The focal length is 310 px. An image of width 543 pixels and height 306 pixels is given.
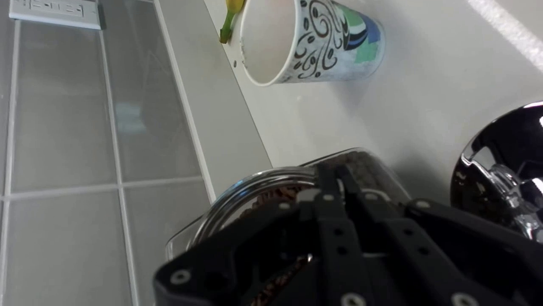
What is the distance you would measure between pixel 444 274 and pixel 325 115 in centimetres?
29.6

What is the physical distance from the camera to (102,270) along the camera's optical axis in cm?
31.3

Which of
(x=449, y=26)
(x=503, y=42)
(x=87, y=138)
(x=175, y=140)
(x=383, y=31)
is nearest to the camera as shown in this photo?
(x=503, y=42)

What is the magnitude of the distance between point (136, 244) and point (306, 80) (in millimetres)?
250

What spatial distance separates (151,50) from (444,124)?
0.458m

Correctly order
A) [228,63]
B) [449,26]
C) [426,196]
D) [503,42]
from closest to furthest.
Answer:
[503,42]
[449,26]
[426,196]
[228,63]

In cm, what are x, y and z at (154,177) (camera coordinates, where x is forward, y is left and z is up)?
(39.1, 15.0, -2.9)

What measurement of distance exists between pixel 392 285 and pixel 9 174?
393 millimetres

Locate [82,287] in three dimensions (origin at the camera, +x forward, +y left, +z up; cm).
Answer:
(29.9, 18.3, -12.8)

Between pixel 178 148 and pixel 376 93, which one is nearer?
pixel 376 93

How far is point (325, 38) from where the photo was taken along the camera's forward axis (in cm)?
23.8

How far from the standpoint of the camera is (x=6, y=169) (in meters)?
0.328

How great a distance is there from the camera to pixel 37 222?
0.313m

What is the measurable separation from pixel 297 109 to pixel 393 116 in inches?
5.71

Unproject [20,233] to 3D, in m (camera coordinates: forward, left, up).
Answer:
(0.302, 0.245, -0.076)

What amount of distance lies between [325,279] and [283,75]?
0.615ft

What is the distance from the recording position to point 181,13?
60.0cm

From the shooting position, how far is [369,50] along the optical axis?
0.276m

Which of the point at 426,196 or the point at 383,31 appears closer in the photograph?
the point at 426,196

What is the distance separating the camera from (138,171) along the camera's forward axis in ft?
1.269

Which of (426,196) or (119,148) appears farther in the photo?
(119,148)

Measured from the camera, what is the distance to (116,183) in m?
0.367

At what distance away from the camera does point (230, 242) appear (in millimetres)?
99
